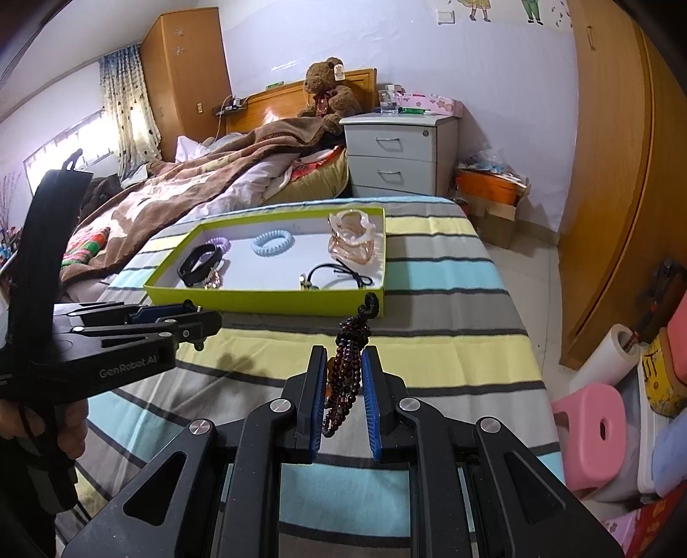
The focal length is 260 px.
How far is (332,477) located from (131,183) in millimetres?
2772

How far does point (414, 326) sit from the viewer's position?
213 mm

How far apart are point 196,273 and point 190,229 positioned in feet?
0.710

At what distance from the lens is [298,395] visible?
0.083m

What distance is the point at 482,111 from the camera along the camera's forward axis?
37.07 inches

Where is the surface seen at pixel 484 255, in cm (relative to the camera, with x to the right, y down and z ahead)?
(16.5, -3.8, 27.2)

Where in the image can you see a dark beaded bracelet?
[349,365]

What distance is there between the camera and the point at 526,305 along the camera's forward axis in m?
0.829

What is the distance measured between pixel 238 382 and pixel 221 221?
26.0 centimetres

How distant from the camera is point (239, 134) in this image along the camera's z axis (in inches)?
66.21

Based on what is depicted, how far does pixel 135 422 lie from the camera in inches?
6.19

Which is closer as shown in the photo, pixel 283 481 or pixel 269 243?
pixel 283 481

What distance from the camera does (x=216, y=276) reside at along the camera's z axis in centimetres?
28.7

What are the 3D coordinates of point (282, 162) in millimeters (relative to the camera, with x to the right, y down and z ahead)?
(-230, -492, 934)

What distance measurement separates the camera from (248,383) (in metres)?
0.189

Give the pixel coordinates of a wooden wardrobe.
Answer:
(610,172)

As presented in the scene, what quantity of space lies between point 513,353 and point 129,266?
57.6 cm

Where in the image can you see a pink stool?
[597,429]

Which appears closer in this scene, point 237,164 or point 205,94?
point 237,164

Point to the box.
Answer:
(266, 301)
